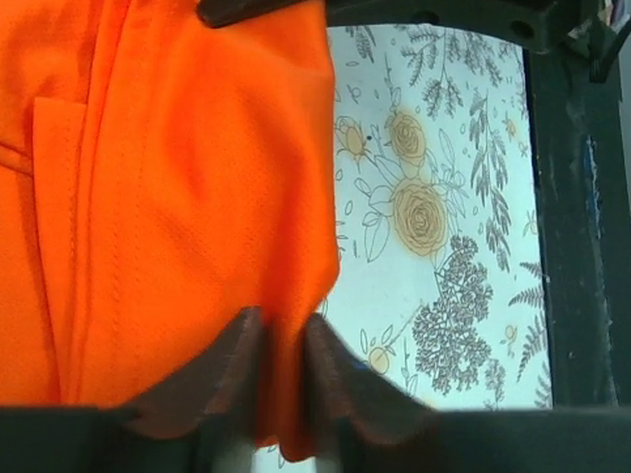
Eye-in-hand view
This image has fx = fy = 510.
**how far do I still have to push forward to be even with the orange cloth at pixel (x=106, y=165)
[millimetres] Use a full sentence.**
The remaining forward travel before the fingers are even with the orange cloth at pixel (x=106, y=165) is 45 mm.

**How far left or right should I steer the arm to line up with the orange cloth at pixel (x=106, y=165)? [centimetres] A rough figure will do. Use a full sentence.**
The horizontal offset in the image from the tool tip to the orange cloth at pixel (x=106, y=165) is 6 cm to the left.

